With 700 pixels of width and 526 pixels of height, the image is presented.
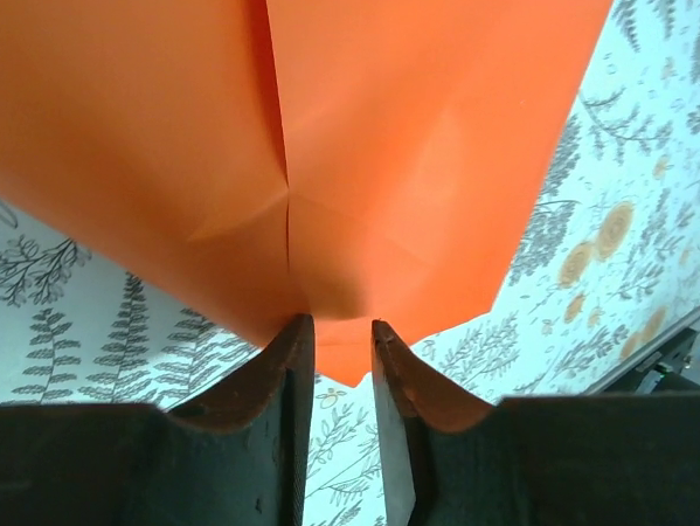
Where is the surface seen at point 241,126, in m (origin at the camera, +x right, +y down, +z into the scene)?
(-0.029, -0.036, 0.122)

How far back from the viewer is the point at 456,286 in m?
0.210

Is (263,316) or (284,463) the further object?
(263,316)

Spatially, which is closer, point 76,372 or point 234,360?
point 76,372

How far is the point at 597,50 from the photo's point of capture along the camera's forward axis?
0.212 m

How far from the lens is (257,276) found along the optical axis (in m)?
0.141

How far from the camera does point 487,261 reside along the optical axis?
0.716ft

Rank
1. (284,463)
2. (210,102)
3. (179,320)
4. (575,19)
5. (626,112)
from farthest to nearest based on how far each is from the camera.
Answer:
(626,112)
(575,19)
(179,320)
(210,102)
(284,463)

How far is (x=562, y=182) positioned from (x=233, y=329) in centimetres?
18.2

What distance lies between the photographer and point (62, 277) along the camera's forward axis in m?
0.114

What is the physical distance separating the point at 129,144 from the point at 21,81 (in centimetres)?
2.3

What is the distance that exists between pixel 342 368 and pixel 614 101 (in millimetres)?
195

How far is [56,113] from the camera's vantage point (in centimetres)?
9.8

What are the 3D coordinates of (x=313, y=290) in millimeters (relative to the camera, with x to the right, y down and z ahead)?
(-12, 9, 154)

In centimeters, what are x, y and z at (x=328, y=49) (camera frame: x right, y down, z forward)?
(-0.6, -6.0, 12.8)

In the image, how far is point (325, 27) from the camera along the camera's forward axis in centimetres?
12.5

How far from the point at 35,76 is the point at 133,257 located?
0.158 ft

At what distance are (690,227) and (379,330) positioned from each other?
0.369m

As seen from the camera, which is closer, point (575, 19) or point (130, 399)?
point (130, 399)

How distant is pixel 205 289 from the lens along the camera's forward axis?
13.6 centimetres

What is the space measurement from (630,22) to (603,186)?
84mm

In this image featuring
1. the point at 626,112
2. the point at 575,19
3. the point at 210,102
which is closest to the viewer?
the point at 210,102

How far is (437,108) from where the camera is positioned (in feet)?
0.525
